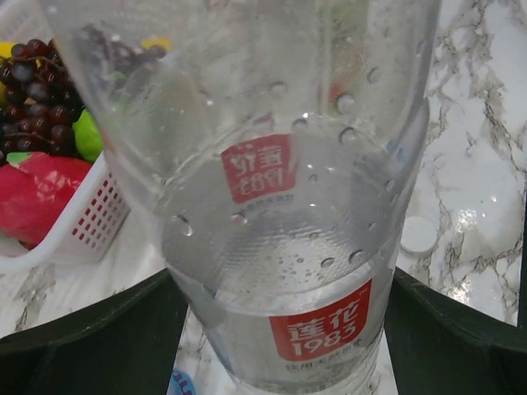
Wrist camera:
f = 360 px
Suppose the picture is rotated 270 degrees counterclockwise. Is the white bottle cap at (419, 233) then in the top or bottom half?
bottom
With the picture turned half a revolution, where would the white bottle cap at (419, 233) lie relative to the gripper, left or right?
left
